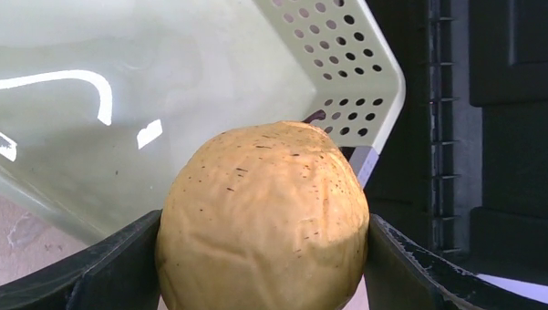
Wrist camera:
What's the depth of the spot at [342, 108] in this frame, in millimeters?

312mm

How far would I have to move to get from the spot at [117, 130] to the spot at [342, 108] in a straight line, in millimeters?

168mm

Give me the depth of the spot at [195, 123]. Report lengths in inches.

10.6in

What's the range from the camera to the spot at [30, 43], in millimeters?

203mm

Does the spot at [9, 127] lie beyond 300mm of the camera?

no

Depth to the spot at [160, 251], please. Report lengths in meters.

0.120m

